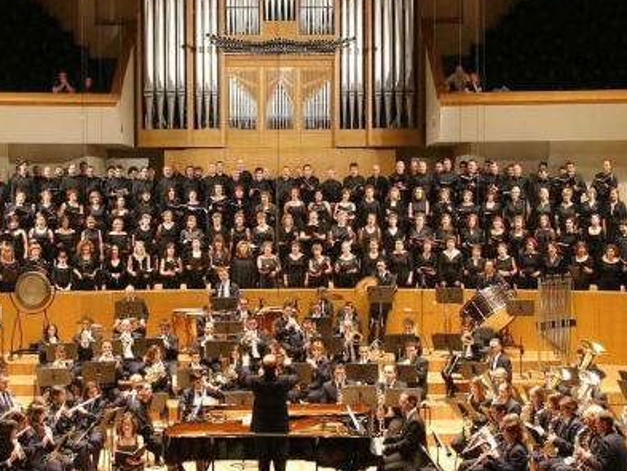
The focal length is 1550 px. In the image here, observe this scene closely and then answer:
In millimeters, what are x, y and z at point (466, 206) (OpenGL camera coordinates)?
(1919, 360, -19491)

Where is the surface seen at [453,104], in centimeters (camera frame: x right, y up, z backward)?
(199, 185, -2202)

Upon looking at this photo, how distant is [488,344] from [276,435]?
4879 millimetres

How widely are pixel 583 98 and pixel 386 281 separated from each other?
17.3ft

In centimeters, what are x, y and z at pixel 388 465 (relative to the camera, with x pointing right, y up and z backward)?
(62, -190, -1286)

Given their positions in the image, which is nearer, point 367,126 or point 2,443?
point 2,443

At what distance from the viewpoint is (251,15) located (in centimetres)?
2263

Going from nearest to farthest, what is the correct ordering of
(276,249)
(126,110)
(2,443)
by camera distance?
1. (2,443)
2. (276,249)
3. (126,110)

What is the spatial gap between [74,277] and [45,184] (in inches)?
78.9

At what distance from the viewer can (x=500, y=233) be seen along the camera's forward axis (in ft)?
62.0

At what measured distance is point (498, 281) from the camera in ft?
59.1

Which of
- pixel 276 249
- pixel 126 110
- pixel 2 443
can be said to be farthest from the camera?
pixel 126 110

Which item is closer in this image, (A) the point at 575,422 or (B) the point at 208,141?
(A) the point at 575,422

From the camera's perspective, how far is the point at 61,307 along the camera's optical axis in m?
18.4

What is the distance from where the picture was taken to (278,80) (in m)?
22.7

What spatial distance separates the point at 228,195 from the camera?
19988mm

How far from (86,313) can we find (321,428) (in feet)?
20.6

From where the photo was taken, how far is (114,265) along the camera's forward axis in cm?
1863

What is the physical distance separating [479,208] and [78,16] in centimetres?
774

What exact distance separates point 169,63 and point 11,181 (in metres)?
3.78

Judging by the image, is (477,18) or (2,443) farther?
(477,18)

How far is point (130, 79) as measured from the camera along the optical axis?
74.8 ft

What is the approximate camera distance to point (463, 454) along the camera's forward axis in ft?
40.3
